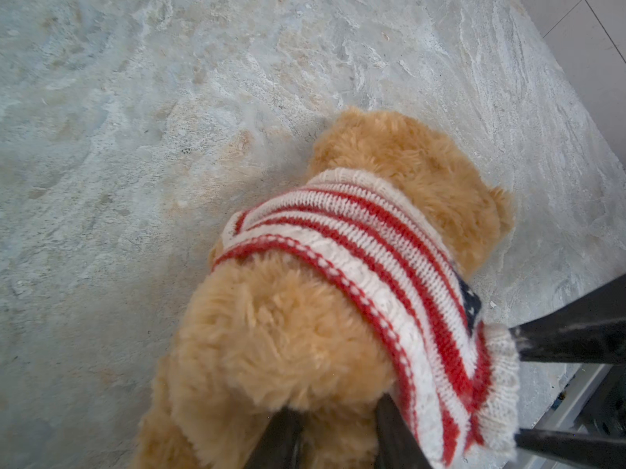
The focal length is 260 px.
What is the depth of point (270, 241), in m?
0.088
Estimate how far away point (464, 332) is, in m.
0.102
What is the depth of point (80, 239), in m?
0.162
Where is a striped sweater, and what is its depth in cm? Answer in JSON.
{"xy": [344, 222], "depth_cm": 9.7}
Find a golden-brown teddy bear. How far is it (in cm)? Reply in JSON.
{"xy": [268, 321], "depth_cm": 7.4}
